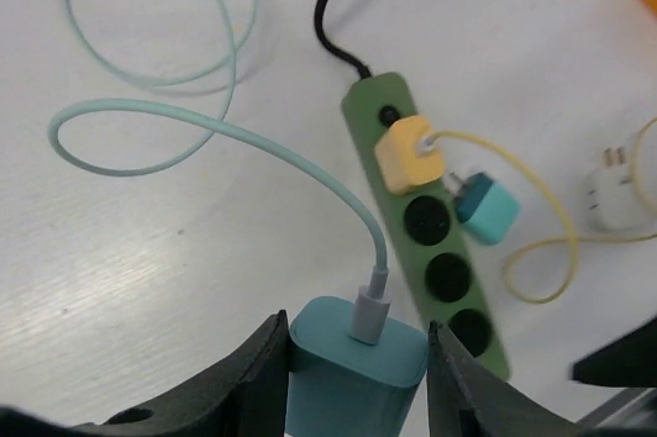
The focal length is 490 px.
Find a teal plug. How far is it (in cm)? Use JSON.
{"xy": [488, 210], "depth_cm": 37.2}
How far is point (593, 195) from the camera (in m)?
0.424
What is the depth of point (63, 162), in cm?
31.4
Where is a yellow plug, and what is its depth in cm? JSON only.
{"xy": [411, 164], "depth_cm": 30.5}
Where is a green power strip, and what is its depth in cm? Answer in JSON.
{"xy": [425, 228], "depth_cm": 35.2}
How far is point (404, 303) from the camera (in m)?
0.377
